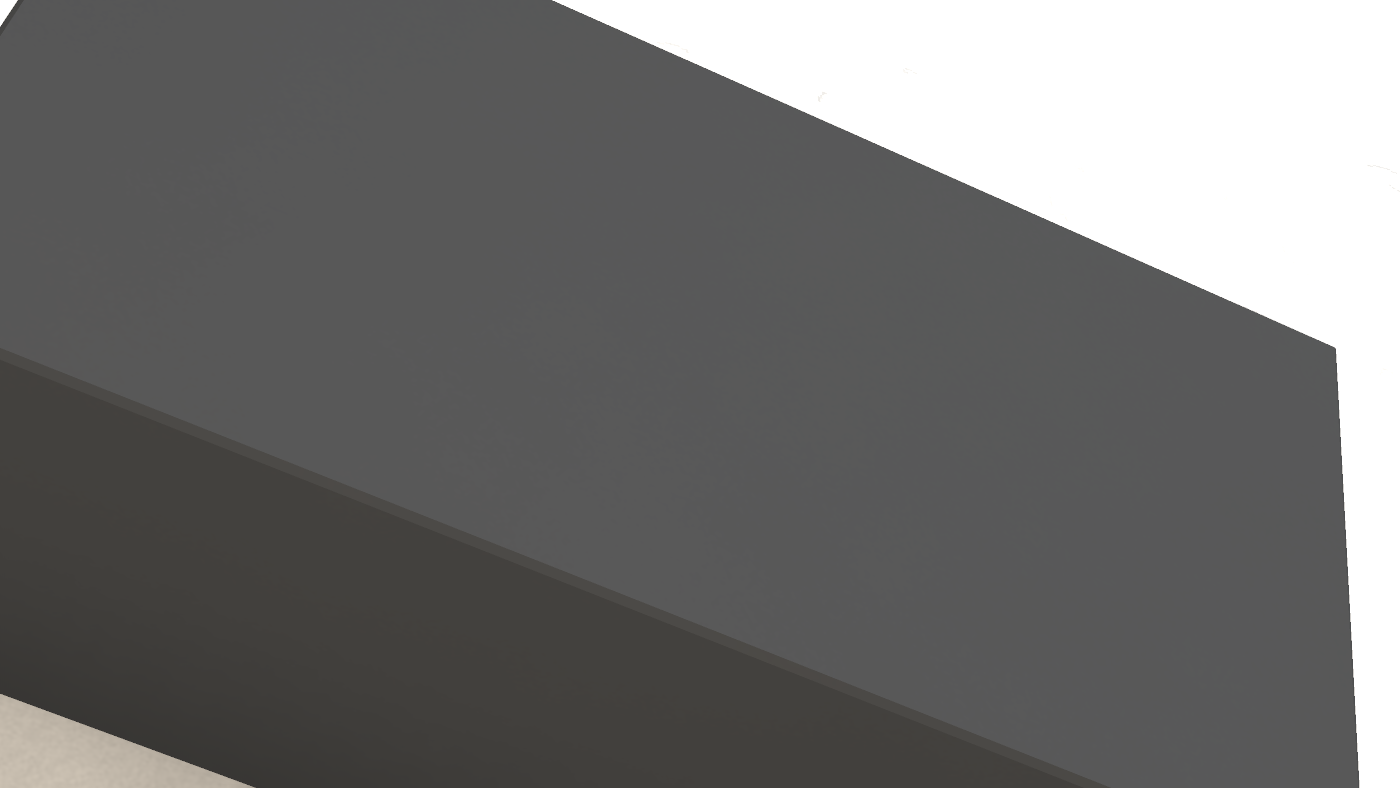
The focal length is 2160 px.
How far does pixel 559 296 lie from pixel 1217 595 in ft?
0.294

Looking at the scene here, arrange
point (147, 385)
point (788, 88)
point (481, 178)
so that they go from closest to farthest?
1. point (147, 385)
2. point (481, 178)
3. point (788, 88)

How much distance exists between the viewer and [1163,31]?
465 mm

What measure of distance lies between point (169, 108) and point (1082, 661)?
0.124 meters

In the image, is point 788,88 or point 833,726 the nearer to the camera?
point 833,726

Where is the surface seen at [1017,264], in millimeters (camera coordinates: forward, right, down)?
(294, 43, -18)

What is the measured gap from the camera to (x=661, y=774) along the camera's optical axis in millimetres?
254

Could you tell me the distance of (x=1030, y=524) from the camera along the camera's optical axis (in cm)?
26.4

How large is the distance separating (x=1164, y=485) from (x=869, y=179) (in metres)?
0.057

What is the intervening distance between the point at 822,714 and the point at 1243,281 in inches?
8.26

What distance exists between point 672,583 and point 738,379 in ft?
0.109

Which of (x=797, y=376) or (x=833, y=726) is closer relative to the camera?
(x=833, y=726)

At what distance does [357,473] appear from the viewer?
0.229 meters

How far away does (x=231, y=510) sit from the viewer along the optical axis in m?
0.232

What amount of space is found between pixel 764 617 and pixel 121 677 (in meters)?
0.079

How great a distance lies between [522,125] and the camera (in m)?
0.272

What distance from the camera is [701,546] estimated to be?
24.1 cm

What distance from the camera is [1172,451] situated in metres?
0.283

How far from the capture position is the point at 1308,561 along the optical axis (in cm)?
28.0

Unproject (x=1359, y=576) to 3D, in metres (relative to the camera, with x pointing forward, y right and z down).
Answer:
(0.380, 0.116, 0.032)

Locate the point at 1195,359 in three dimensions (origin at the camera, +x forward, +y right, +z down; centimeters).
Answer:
(29.6, 6.8, -0.5)

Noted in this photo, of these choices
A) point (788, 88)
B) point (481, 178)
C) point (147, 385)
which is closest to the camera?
point (147, 385)
